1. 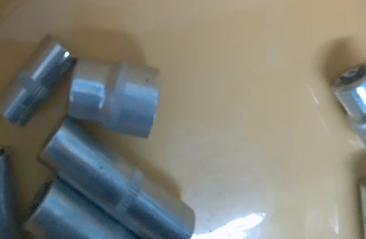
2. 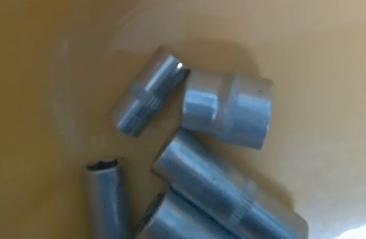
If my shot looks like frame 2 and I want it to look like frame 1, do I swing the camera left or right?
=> Right
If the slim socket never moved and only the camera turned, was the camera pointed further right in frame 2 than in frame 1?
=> No
